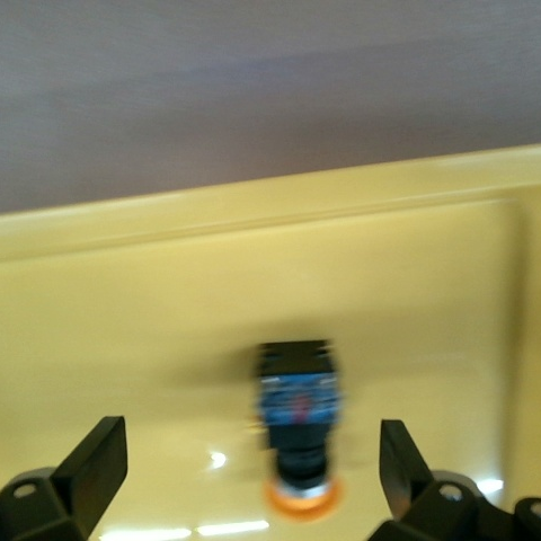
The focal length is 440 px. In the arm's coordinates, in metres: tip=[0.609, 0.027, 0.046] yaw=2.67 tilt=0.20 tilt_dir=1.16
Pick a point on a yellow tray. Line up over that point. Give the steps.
Yellow tray: pixel (92, 317)
Where the gripper would land: (259, 400)
Gap right in the picture: about -0.076 m
Gap up in the picture: about 0.028 m
Picture right, in the arm's axes = (cos(yaw), sin(yaw)) = (cos(2.67), sin(2.67)) = (-0.891, 0.454)
Picture up, in the arm's axes = (-sin(yaw), cos(yaw)) = (-0.454, -0.891)
Move = gap right * picture right + gap up * picture up = -0.076 * (-0.891, 0.454) + 0.028 * (-0.454, -0.891) = (0.055, -0.059) m
New position = tip + move = (0.609, 0.027) + (0.055, -0.059) = (0.664, -0.032) m
Length of the move = sqrt(0.055^2 + (-0.059)^2) = 0.081 m
Lined up before moving (within 0.02 m)? 0.081 >= 0.02, so no
